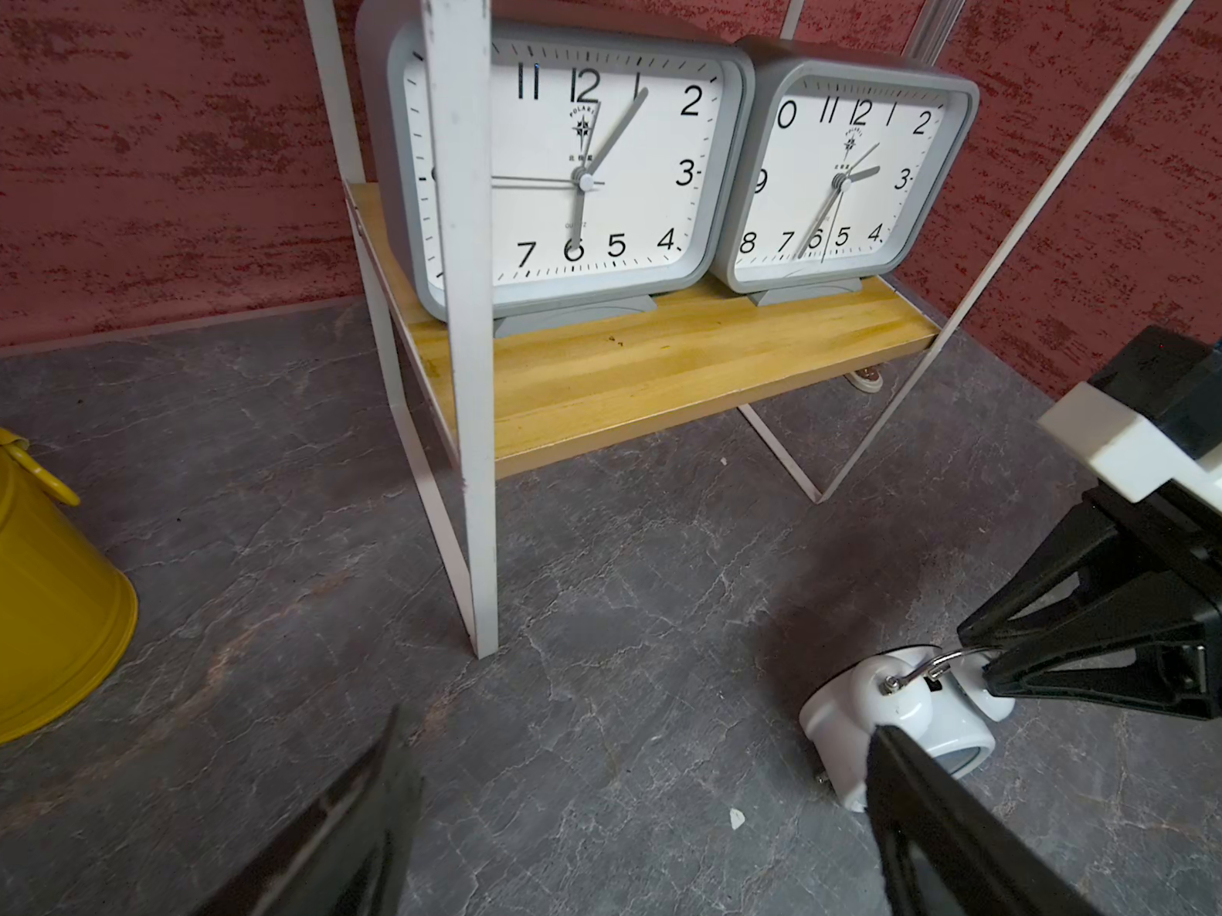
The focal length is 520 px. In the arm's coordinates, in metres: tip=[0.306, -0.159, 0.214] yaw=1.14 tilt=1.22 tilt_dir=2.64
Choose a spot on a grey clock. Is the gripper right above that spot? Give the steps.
Grey clock: at (859, 123)
Spot straight below the gripper: (551, 889)
Offset right in the image ≈ 0.102 m
Offset up in the image ≈ 0.262 m
Image right, in the arm's axes = (cos(yaw), sin(yaw)) = (cos(1.14), sin(1.14)) = (0.418, 0.909)
Image up, in the arm's axes = (-sin(yaw), cos(yaw)) = (-0.909, 0.418)
Move = offset right × image right + offset up × image up = 0.102 × (0.418, 0.909) + 0.262 × (-0.909, 0.418) = (-0.196, 0.202) m
Goal = tip + move = (0.306, -0.159) + (-0.196, 0.202) = (0.110, 0.043) m
Length of the move = √((-0.196)² + 0.202²) = 0.281 m
Lined up (within 0.02 m)? 0.281 ≥ 0.02, so no
